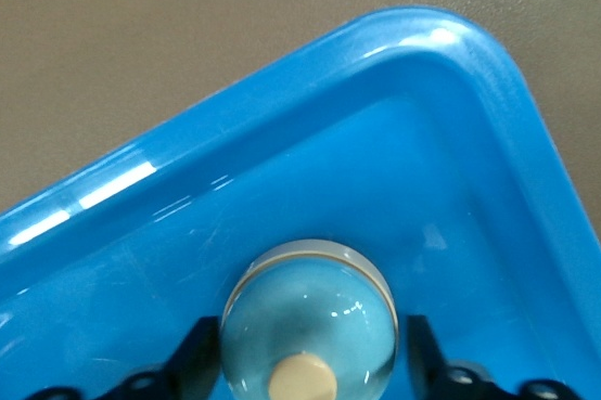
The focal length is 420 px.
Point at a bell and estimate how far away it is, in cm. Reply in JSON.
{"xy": [309, 338], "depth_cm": 12.5}
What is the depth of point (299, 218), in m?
0.158
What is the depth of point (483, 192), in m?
0.147
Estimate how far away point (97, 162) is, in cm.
12.3
